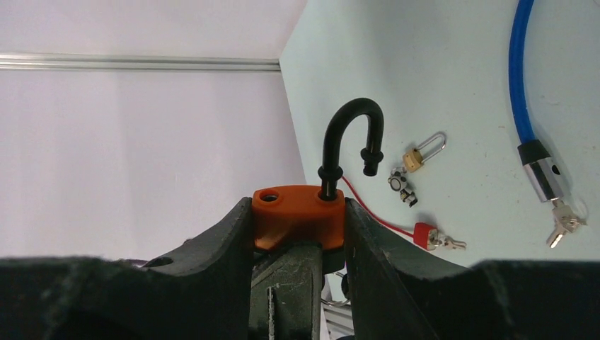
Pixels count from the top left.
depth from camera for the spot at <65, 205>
68.2 centimetres
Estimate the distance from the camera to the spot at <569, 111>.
28.1 centimetres
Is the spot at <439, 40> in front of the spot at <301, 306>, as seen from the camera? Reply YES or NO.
NO
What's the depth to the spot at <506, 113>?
33.3 centimetres
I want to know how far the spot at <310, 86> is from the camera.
75.2 centimetres
